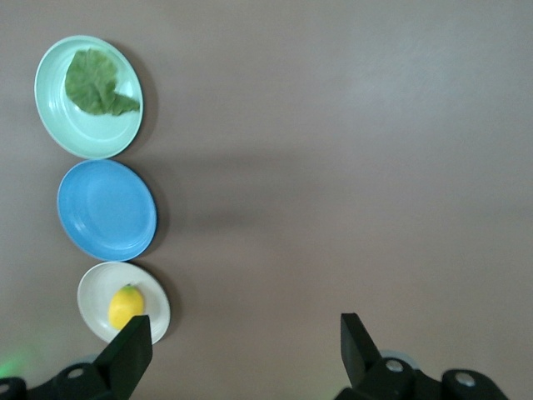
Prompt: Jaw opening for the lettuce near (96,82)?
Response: Best guess: 9.1 cm.

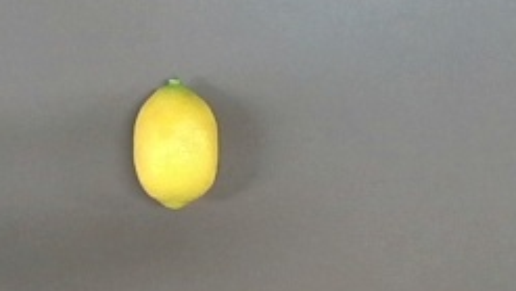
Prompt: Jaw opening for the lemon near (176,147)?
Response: Best guess: 6.2 cm.

